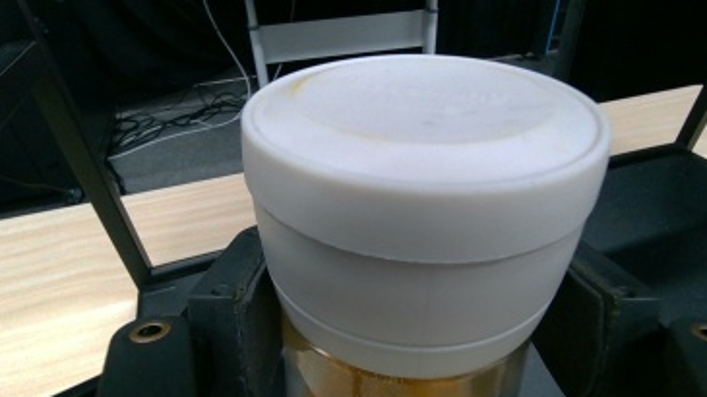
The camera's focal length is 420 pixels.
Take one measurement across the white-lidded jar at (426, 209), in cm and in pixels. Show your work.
Physical size ≈ 6.1 cm
Edge pixels: (426, 57), (426, 378)
Size in the image = 378 − 57 = 321 px
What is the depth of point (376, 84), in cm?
7.3
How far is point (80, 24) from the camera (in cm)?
158.8
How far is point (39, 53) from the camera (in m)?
0.153
